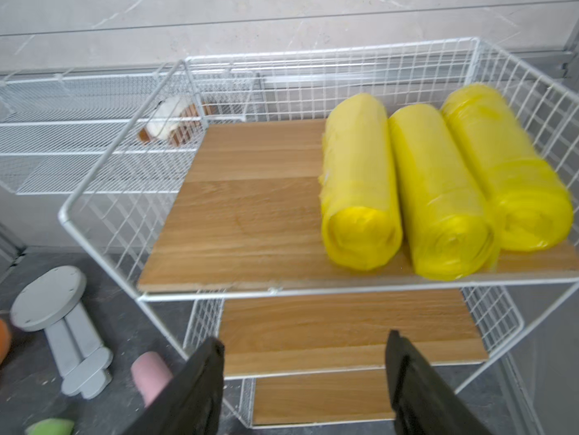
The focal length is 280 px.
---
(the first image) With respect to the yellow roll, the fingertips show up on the left side of the frame.
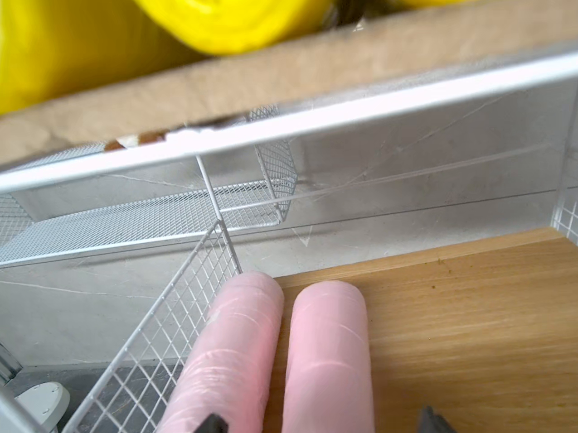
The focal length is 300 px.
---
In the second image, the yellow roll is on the left.
